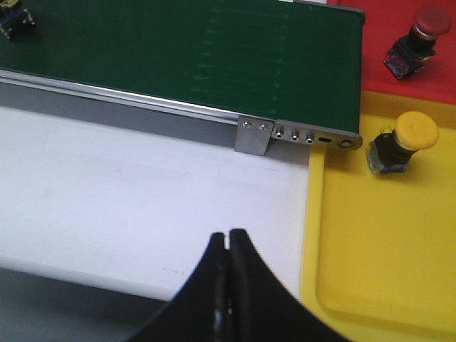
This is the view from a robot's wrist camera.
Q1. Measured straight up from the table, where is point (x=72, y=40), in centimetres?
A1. Approx. 7.1 centimeters

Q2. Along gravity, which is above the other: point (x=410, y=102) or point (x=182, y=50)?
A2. Point (x=182, y=50)

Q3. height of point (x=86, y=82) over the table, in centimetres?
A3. Approx. 7.1 centimeters

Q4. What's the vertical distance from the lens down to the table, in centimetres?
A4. Approx. 34.0 centimeters

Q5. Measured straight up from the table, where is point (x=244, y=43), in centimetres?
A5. Approx. 7.1 centimeters

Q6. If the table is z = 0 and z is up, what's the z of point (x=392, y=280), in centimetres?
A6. Approx. 0.0 centimeters

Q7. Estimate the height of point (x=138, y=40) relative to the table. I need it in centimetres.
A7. Approx. 7.1 centimeters

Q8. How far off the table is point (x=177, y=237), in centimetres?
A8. Approx. 0.0 centimeters

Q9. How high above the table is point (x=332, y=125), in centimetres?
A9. Approx. 7.0 centimeters

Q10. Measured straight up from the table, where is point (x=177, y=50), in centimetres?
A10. Approx. 7.1 centimeters

